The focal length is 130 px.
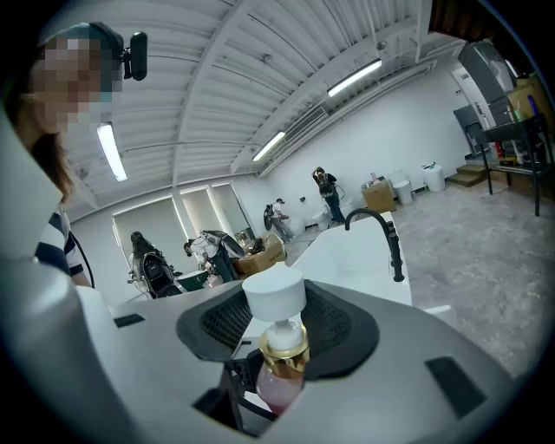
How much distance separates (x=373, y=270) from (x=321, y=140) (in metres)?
3.461

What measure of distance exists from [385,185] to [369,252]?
75.24 inches

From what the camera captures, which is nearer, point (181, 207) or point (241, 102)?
point (241, 102)

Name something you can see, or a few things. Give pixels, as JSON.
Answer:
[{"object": "pump", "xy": [274, 295]}, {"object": "gold collar", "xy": [295, 359]}]

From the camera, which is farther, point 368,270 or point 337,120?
point 337,120

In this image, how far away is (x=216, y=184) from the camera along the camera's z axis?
357.2cm

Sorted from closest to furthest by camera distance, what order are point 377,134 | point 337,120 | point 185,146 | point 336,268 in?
point 336,268, point 185,146, point 377,134, point 337,120

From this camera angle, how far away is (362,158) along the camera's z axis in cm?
273.9

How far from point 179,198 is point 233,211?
1.595m

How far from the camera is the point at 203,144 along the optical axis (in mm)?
2206

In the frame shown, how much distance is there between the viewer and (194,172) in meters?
2.954

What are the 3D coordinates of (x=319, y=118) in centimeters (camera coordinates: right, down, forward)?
(95.1, -233.2, 252.5)

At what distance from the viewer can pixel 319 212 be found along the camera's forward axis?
12.112 ft

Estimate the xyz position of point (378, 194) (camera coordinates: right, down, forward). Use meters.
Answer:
(1.985, -0.486, 2.215)

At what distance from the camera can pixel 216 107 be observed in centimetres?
156.9

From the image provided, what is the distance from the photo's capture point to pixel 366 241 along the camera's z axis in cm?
102.4

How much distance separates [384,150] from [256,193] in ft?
12.933

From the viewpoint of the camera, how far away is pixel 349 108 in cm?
223.4
